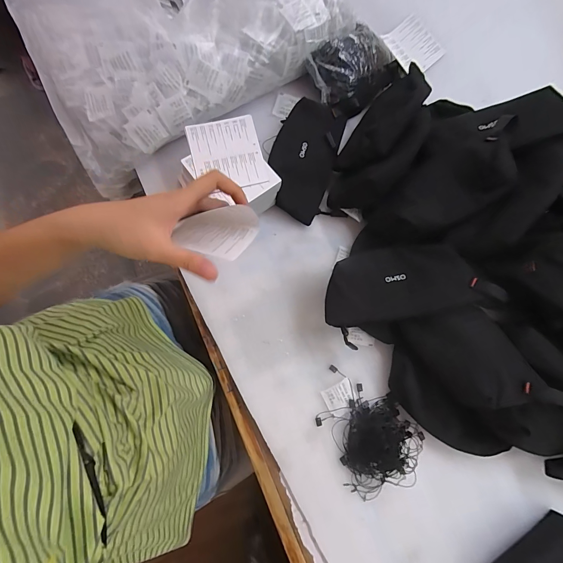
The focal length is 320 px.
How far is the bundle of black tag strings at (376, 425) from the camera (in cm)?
40.5
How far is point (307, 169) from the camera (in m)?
0.47
